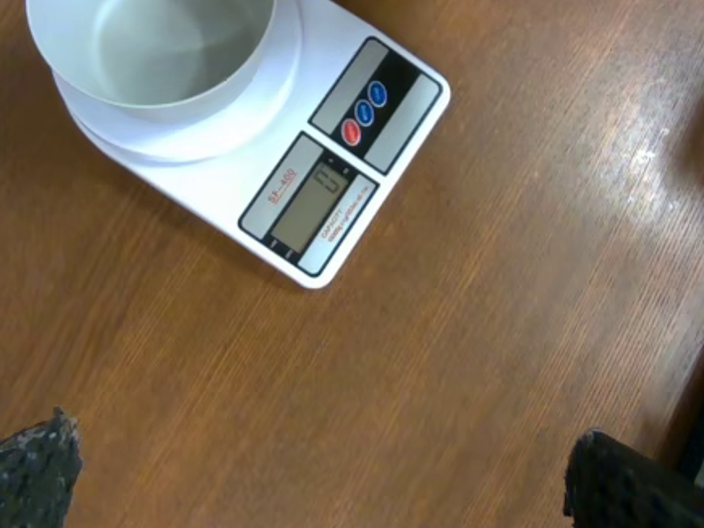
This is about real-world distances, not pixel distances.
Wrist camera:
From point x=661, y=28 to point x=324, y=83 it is 23.1 cm.
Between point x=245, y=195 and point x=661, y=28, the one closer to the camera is point x=245, y=195.
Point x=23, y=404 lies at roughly 29.6 cm from the camera.
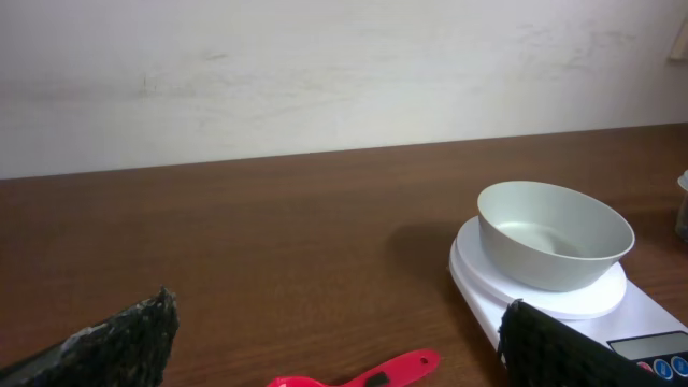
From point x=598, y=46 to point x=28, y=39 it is 93.0 cm.
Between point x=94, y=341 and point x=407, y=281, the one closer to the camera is point x=94, y=341.
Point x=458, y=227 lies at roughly 43.3 cm from the camera.
